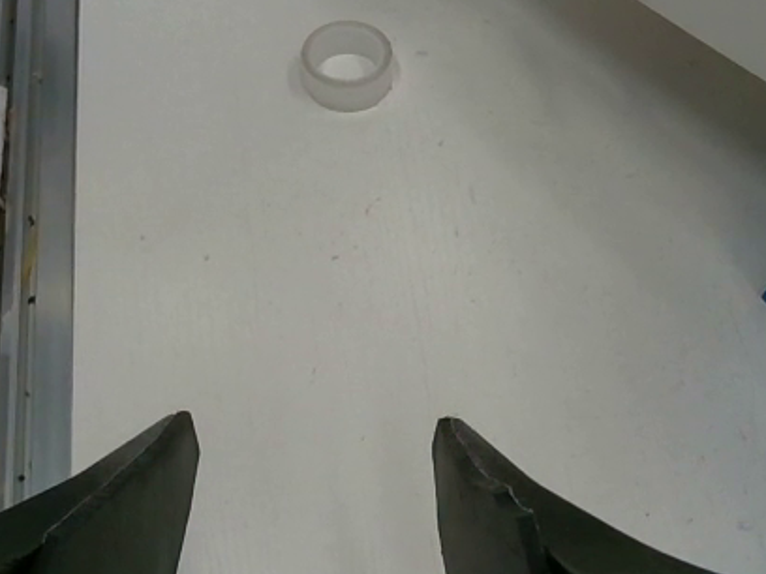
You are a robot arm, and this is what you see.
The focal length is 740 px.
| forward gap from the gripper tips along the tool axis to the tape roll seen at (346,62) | 315mm |
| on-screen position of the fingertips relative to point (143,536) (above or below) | above |
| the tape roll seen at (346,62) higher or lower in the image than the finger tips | higher |
